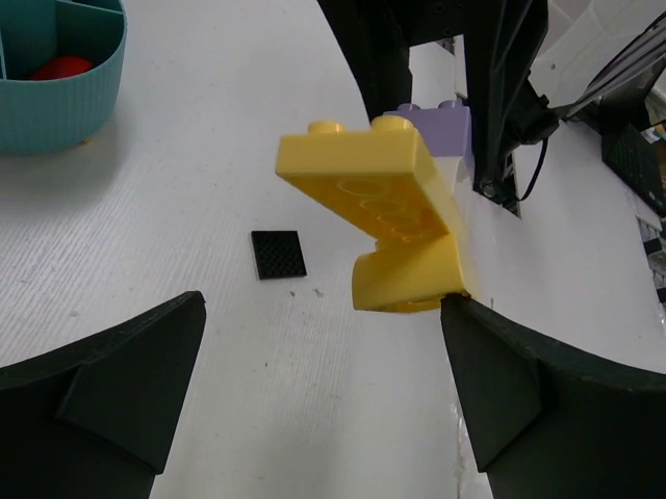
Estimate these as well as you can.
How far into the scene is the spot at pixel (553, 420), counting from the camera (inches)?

2.9 in

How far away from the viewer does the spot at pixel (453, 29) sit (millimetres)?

188 mm

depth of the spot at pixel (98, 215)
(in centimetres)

32.0 cm

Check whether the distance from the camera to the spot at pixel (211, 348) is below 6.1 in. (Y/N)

N

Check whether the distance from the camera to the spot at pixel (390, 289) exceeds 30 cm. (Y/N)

N

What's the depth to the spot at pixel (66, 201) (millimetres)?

312 mm

